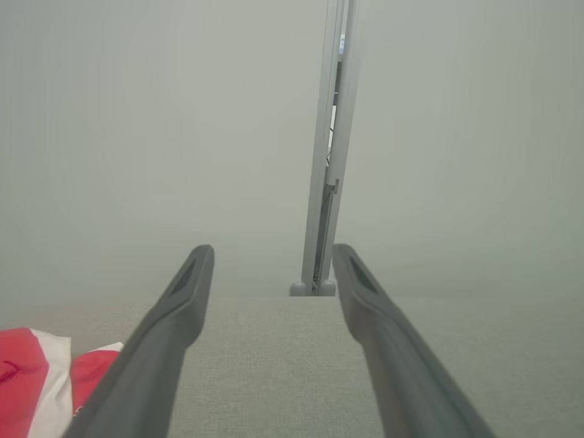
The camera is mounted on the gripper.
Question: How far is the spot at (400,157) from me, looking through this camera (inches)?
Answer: around 26.8 in

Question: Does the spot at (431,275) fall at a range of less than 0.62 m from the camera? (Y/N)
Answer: N

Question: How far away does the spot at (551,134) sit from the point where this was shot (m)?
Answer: around 0.691 m

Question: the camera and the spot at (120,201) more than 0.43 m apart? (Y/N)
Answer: Y

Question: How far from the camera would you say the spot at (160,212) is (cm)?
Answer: around 65.8 cm

